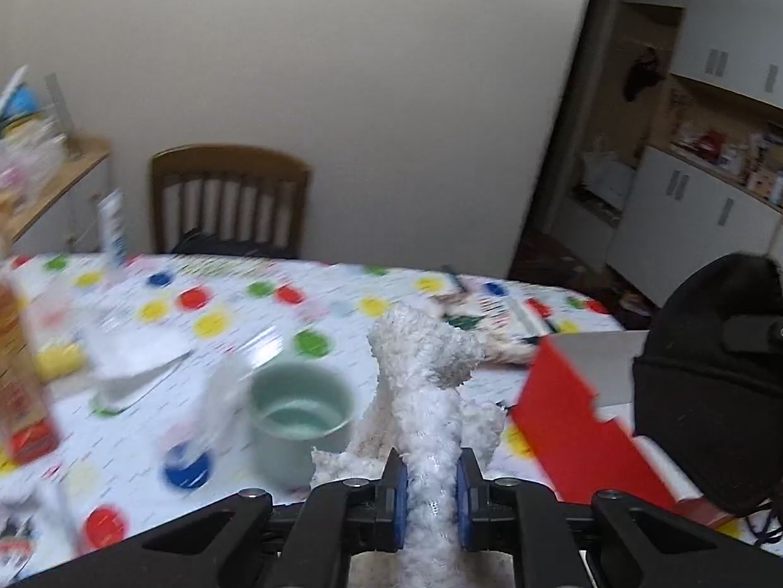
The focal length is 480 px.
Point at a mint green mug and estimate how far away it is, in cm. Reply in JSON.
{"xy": [299, 403], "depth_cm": 38.8}
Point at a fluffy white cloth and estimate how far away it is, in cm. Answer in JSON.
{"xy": [415, 414], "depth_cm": 14.5}
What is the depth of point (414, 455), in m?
0.14
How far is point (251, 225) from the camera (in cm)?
119.9
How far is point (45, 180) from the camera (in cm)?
63.6
